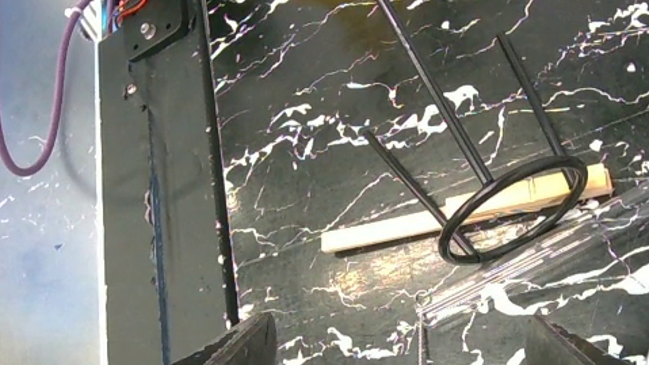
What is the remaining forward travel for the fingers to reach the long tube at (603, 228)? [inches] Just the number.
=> 4.5
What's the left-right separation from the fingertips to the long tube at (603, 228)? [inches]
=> right 4.3
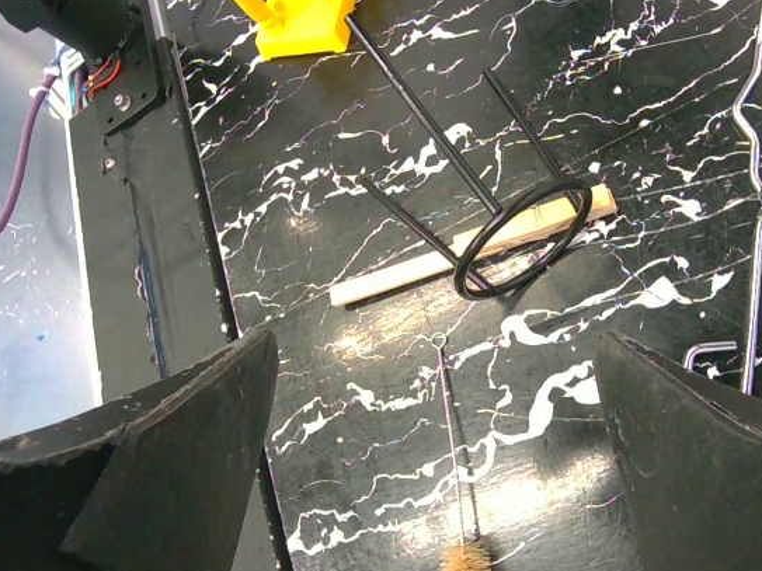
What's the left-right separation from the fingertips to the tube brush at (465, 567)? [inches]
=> right 0.5
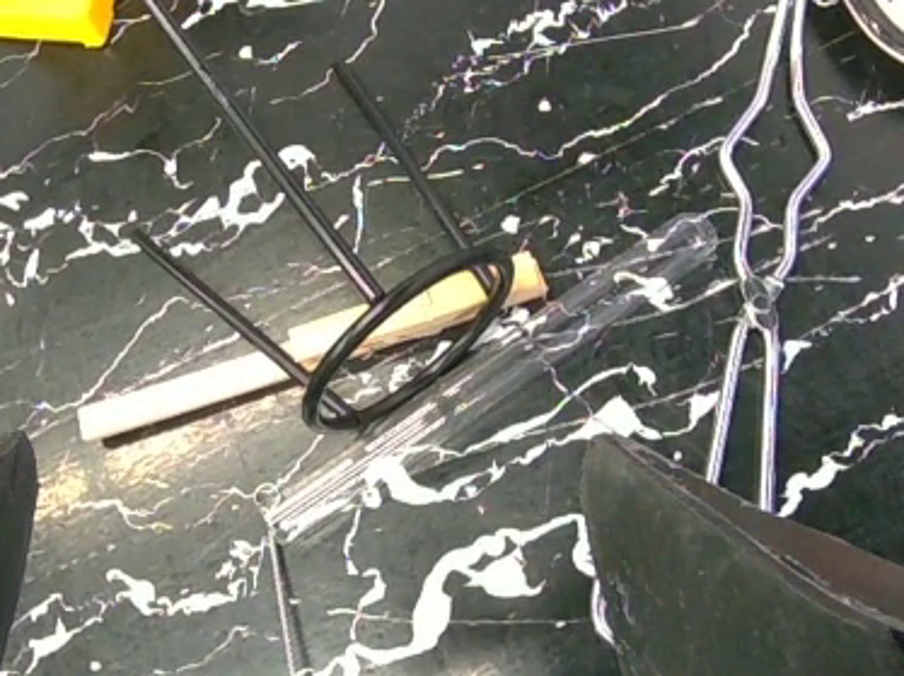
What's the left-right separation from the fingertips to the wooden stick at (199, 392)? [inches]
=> left 1.6
